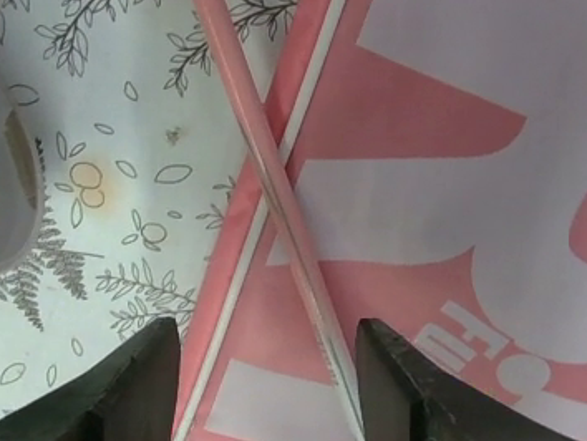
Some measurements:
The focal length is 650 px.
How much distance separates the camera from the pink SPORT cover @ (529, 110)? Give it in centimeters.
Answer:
14.5 cm
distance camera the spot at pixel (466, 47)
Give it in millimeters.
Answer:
143 mm
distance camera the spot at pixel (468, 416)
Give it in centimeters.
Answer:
8.7 cm
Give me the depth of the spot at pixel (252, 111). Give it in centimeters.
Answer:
14.9 cm
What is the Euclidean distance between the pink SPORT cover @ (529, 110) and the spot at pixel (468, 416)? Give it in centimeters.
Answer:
8.2 cm
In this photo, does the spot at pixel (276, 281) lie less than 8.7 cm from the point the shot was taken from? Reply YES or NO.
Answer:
NO
